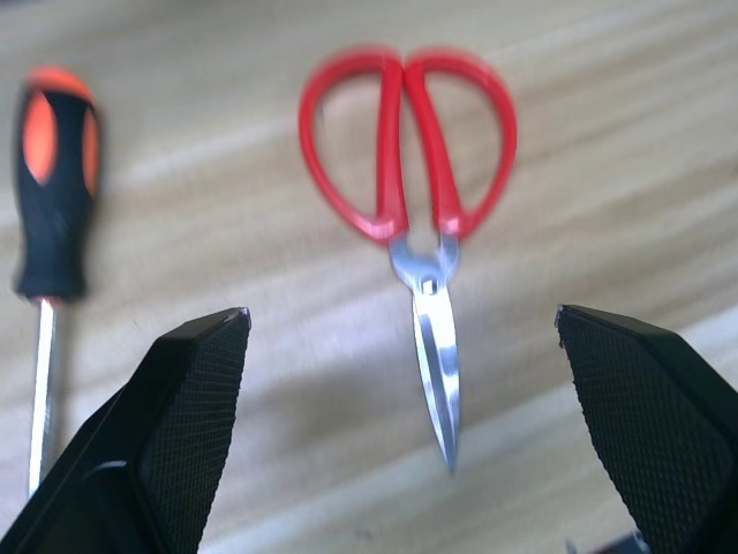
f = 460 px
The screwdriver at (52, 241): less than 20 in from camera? Yes.
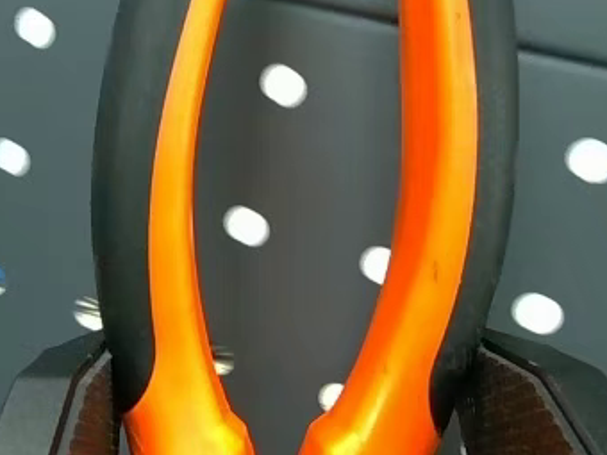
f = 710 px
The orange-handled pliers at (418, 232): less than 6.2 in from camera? Yes.
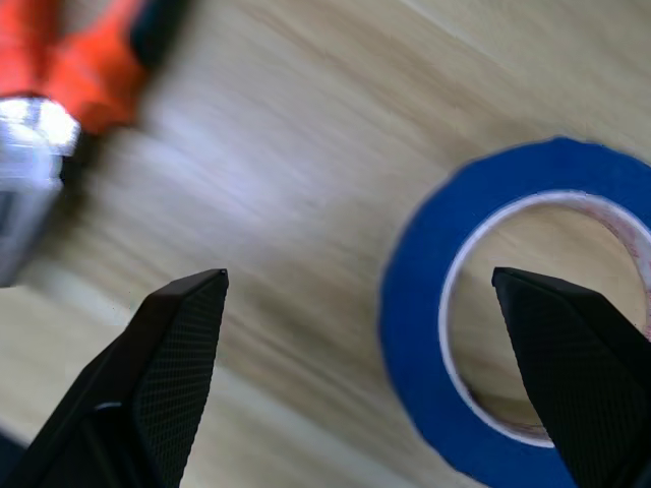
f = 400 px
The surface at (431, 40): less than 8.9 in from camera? Yes.
